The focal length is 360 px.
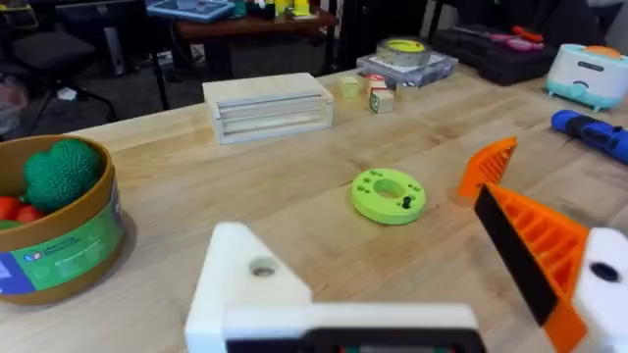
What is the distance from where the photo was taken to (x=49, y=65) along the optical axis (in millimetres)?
1931

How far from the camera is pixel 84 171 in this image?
0.31 meters

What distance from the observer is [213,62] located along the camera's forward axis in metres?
1.52

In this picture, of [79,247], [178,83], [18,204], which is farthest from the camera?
[178,83]

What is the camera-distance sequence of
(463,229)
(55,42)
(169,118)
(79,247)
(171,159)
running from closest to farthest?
(79,247)
(463,229)
(171,159)
(169,118)
(55,42)

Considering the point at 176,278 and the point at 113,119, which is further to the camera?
the point at 113,119

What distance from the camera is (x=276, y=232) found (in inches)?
15.51

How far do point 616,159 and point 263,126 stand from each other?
54.6 cm

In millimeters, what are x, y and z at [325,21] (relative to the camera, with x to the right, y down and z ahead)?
(60, -680, 1528)

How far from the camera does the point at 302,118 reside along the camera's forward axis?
0.58 m

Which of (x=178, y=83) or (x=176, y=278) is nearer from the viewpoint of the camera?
(x=176, y=278)

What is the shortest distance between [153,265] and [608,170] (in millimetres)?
624

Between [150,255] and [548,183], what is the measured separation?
0.51 m

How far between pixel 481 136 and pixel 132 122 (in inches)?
22.23

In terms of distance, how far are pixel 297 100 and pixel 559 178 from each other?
15.57 inches

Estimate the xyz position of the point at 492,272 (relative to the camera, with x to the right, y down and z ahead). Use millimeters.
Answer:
(185, 94, 364)

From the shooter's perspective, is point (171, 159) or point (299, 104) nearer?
point (171, 159)

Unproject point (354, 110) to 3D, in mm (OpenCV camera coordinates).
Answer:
(78, -125, 639)

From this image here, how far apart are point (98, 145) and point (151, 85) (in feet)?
9.12

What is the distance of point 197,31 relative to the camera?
1.36 meters

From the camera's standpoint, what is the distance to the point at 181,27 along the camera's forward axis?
4.464 ft

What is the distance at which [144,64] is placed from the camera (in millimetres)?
3038

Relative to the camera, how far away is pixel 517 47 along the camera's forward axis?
75.2 centimetres
